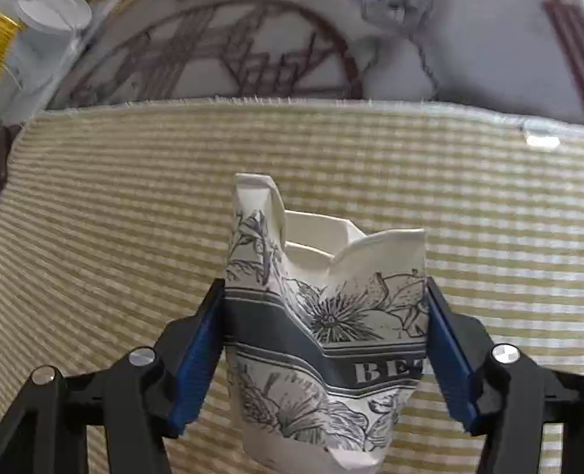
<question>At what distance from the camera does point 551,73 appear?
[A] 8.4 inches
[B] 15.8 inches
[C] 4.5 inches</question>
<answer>[A]</answer>
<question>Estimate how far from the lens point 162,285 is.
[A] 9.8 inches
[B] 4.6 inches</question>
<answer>[A]</answer>
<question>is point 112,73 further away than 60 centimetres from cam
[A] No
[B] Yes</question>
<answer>[A]</answer>
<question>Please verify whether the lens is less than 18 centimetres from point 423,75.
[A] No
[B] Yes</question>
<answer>[A]</answer>
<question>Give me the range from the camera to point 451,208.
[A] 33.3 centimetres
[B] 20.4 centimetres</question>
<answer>[B]</answer>
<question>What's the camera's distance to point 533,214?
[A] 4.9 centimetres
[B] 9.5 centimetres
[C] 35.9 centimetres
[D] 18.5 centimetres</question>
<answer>[D]</answer>
